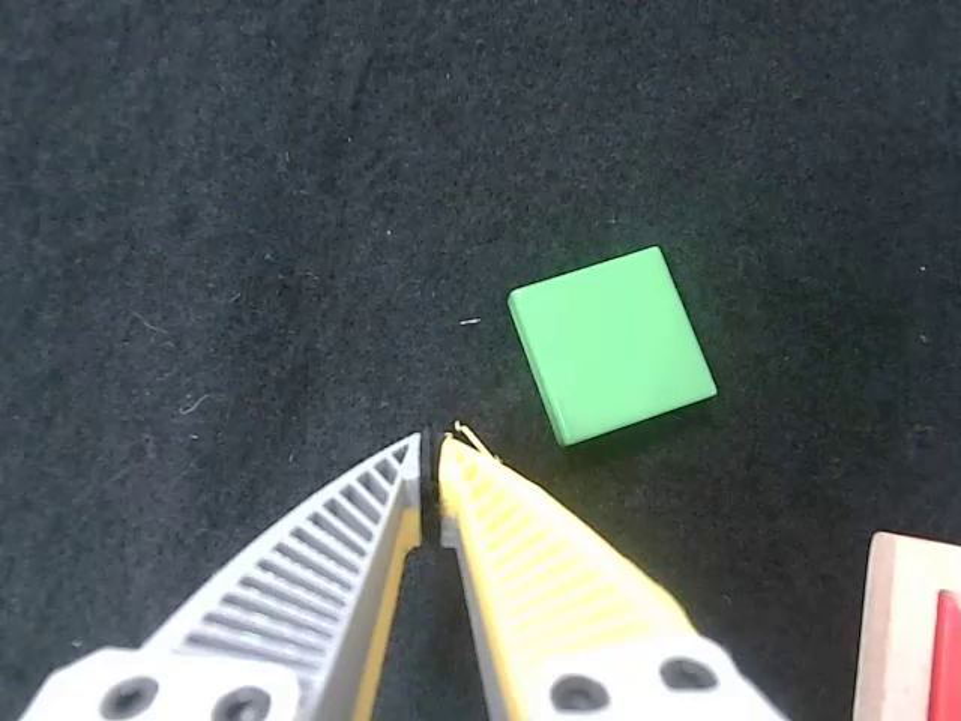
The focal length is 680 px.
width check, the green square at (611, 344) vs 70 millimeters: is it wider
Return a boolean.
false
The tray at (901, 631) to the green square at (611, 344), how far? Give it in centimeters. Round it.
Best guess: 8 centimeters.
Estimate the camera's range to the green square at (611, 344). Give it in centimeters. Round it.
Its depth is about 14 centimeters.
